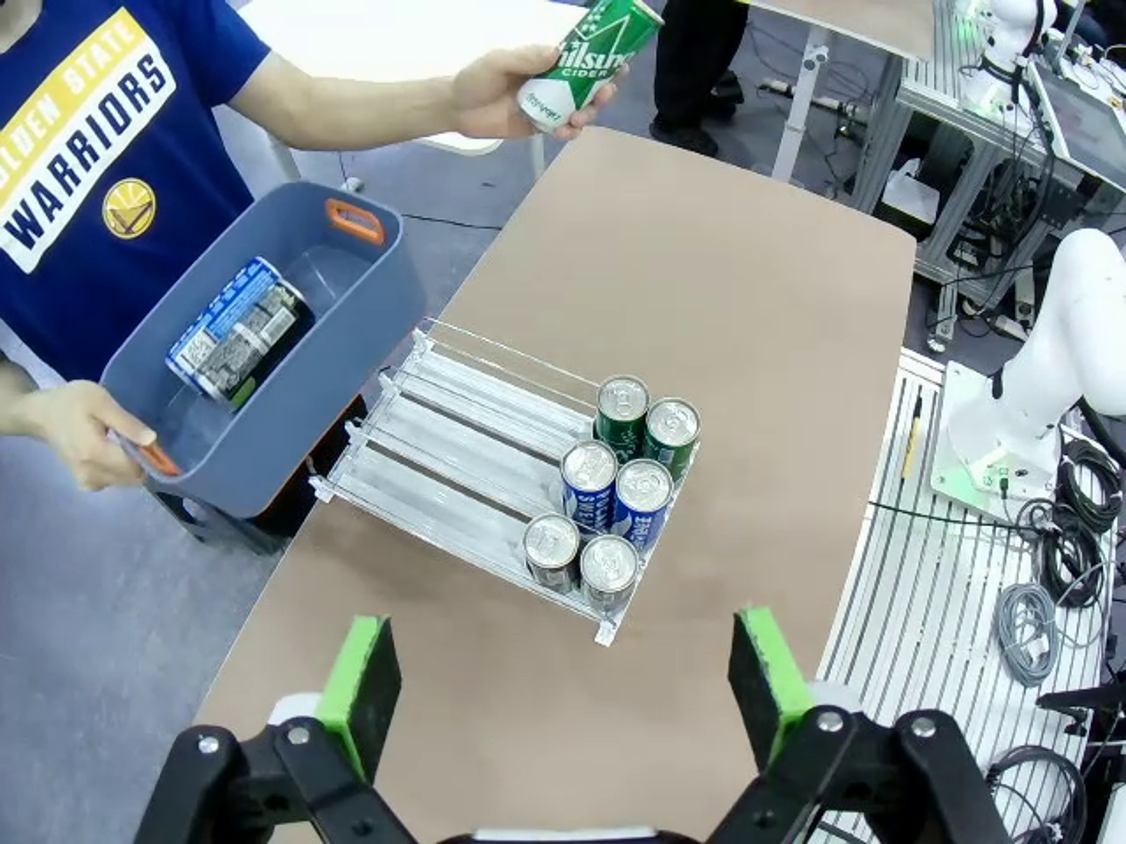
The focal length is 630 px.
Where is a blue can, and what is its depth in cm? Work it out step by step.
Location: (643, 479)
Edges: (616, 498), (665, 512)
Span in the image = sqrt((665 - 616)^2 + (512 - 498)^2) = 51 px
Physical span ≈ 4.6 cm
Distance = focal length * physical span / span in the image = 630 * 4.6 / 51 = 56.8 cm
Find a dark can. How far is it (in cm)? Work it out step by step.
Location: (623, 396)
Edges: (597, 416), (644, 422)
Span in the image = sqrt((644 - 597)^2 + (422 - 416)^2) = 47 px
Physical span ≈ 4.5 cm
Distance = focal length * physical span / span in the image = 630 * 4.5 / 47 = 60.3 cm
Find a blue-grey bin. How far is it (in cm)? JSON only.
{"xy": [220, 458], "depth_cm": 42.4}
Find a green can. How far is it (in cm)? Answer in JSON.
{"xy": [616, 27], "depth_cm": 41.9}
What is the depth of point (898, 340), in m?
0.800
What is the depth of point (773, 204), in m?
0.920
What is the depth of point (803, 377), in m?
0.773
